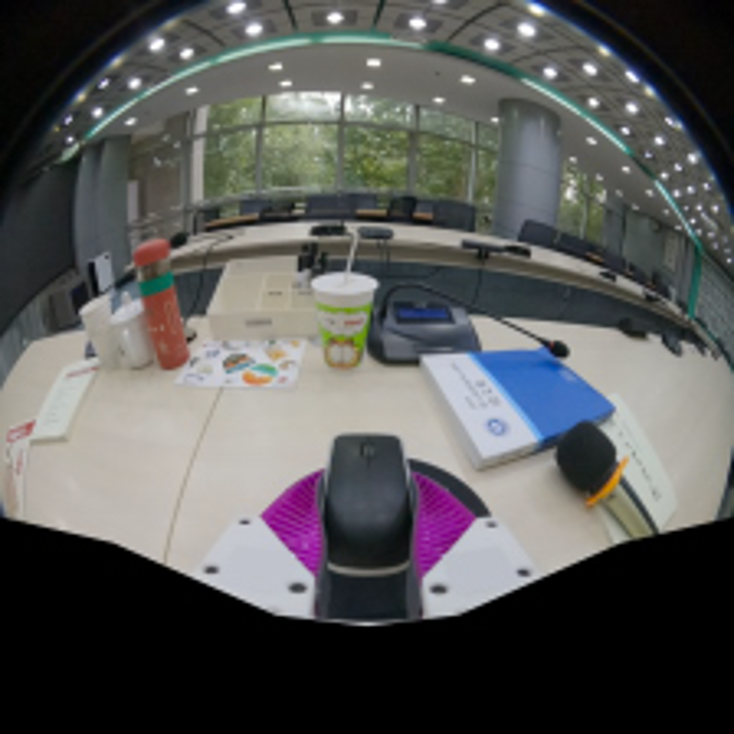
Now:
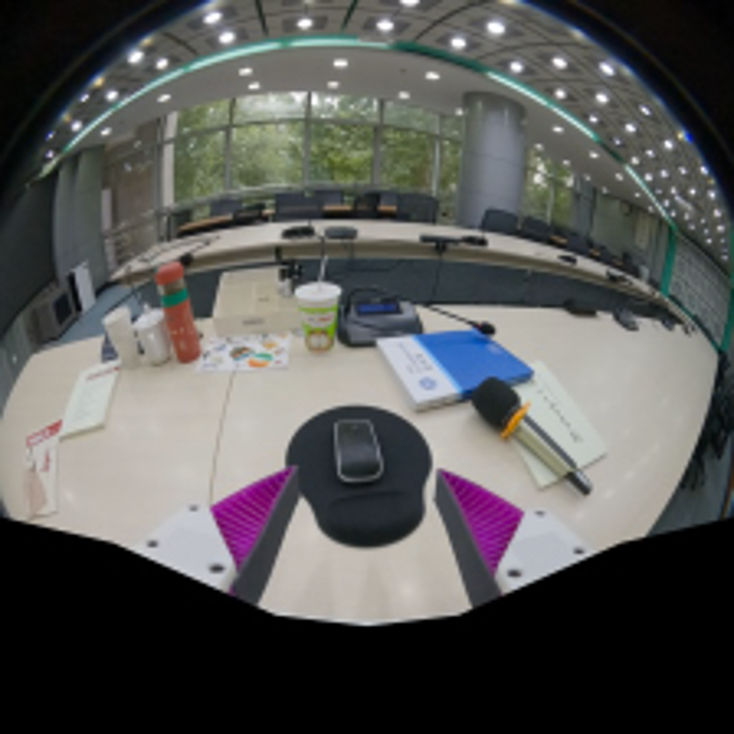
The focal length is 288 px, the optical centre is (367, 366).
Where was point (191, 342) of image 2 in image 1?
[174, 344]
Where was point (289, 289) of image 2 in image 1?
[308, 282]
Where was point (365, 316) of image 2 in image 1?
[406, 323]
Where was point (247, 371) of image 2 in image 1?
[239, 389]
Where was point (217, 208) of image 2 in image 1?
[247, 206]
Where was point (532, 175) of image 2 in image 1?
[565, 190]
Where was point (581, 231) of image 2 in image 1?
[613, 249]
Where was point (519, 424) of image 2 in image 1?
[615, 488]
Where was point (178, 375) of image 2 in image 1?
[156, 384]
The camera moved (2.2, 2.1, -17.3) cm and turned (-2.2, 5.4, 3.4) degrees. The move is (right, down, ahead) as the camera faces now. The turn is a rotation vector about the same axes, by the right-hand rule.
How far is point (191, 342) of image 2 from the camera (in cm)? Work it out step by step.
Same point in image 1: (174, 344)
Lens distortion: too large to triangulate
Estimated depth ≈ 54.5 cm
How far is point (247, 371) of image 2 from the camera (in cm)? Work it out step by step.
Same point in image 1: (239, 389)
Lens distortion: too large to triangulate
Estimated depth ≈ 54.7 cm
